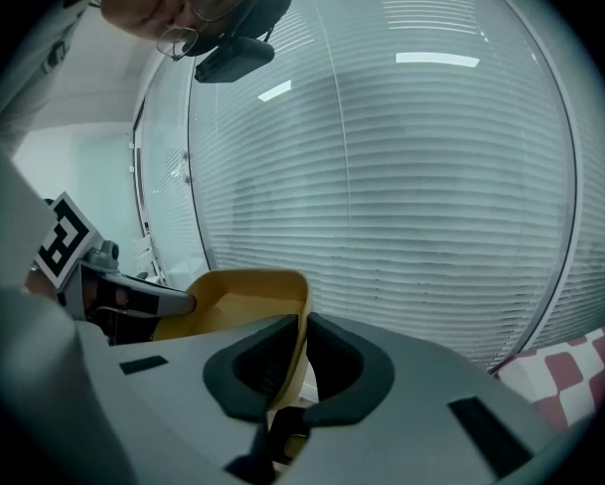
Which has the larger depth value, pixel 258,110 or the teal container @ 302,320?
teal container not found
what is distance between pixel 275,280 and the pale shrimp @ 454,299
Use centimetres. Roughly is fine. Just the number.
not found
